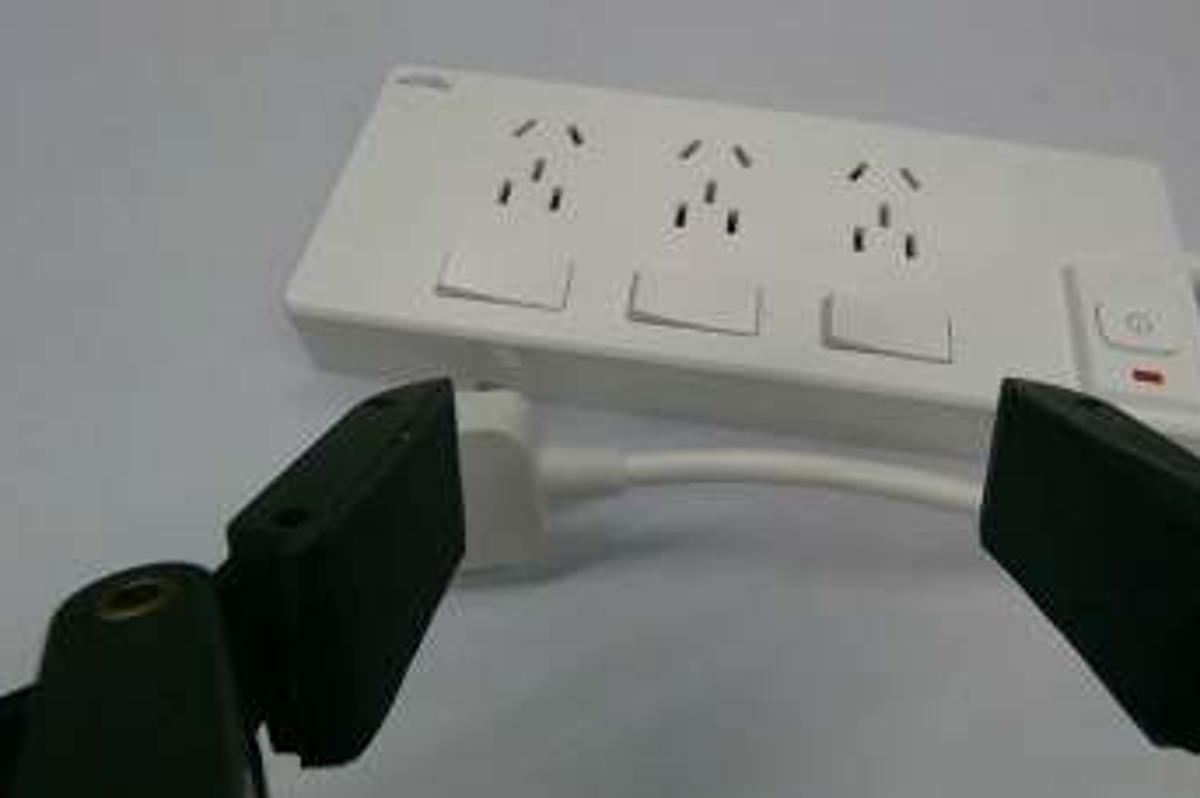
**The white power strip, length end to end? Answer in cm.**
20.8

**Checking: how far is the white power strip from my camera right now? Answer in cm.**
18.0

